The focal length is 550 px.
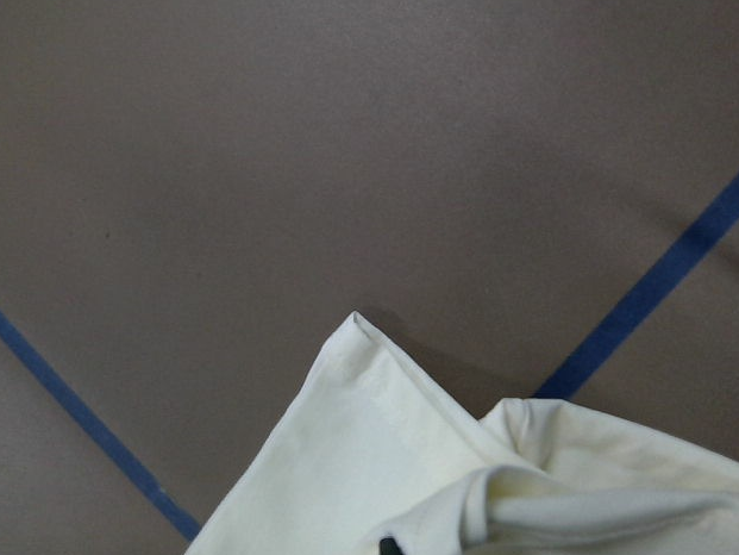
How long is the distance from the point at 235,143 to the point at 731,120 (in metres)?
0.183

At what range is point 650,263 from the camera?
185 millimetres

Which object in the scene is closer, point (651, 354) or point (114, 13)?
point (651, 354)

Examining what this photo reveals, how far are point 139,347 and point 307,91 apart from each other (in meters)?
0.134

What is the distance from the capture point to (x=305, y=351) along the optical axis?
223 millimetres

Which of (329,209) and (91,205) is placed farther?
(91,205)

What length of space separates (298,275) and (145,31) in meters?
0.130

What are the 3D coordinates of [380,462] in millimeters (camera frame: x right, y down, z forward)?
(4, 70, 210)

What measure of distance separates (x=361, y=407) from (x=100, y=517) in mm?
143

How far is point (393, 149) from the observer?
0.212 meters

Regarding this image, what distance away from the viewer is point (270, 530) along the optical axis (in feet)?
0.738

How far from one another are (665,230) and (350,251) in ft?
0.368

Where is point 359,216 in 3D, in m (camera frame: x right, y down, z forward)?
(-0.004, -0.024, 0.216)

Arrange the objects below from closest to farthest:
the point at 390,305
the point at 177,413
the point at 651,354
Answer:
the point at 651,354 < the point at 390,305 < the point at 177,413

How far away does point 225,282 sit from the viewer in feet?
0.767

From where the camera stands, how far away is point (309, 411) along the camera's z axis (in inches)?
8.59

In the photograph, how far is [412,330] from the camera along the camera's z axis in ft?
0.689

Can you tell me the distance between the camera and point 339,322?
8.59 inches

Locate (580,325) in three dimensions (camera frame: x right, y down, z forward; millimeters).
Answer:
(74, 17, 192)

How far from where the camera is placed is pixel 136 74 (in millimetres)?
244

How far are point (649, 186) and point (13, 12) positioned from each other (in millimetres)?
294

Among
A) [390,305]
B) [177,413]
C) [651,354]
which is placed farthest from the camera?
[177,413]

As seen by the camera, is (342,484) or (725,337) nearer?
(725,337)
